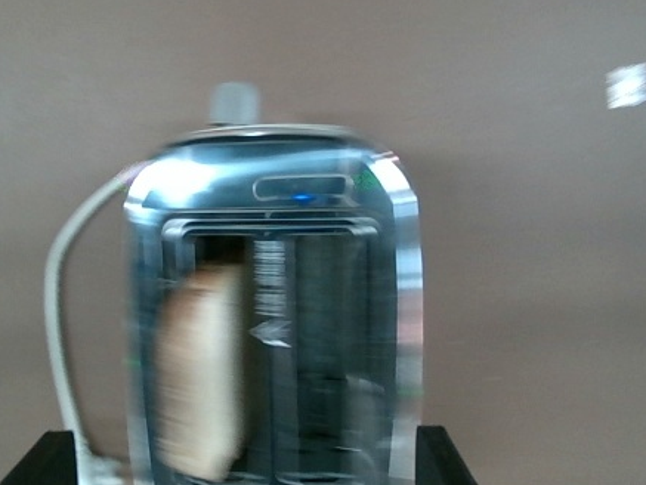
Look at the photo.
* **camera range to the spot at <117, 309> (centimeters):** 48.2
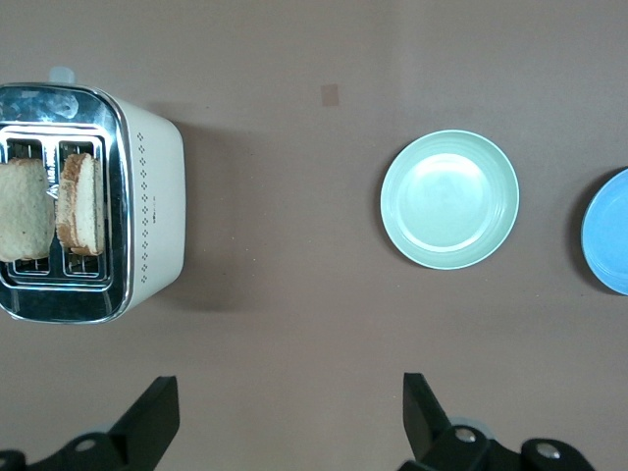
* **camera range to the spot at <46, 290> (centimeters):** 39.3
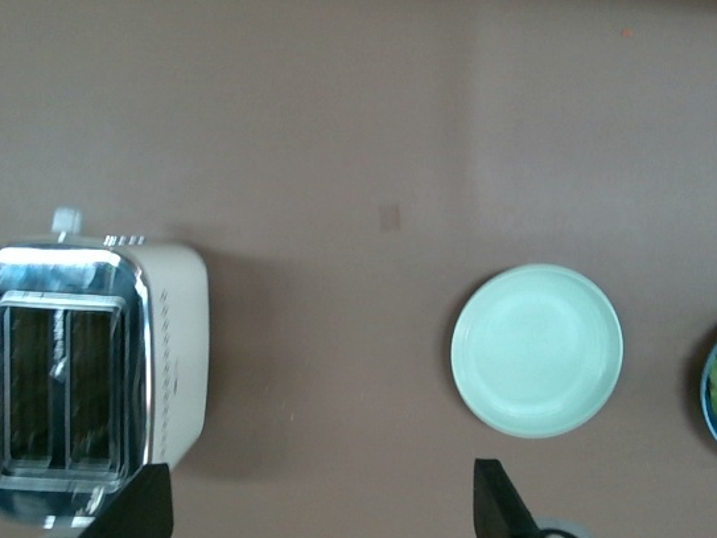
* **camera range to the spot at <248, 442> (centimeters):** 61.6
